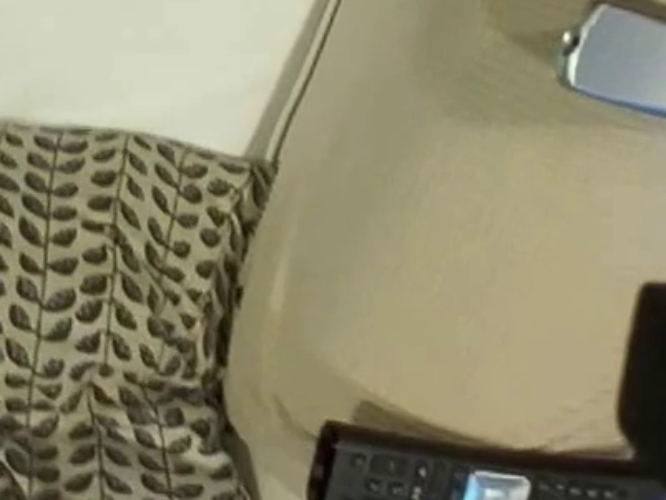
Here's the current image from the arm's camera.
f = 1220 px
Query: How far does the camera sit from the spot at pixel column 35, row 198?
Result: The spot at pixel column 35, row 198 sits about 0.766 meters away.
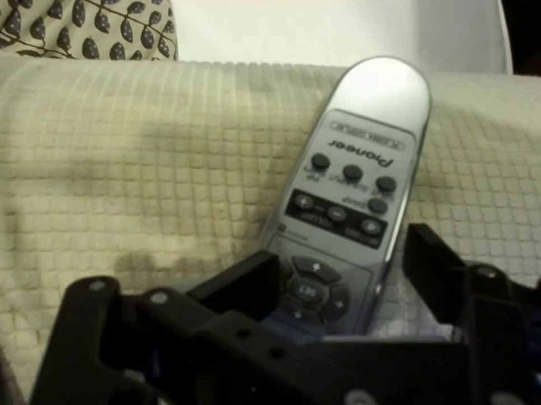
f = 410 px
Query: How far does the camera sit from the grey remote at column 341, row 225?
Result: The grey remote at column 341, row 225 sits about 0.150 meters away.
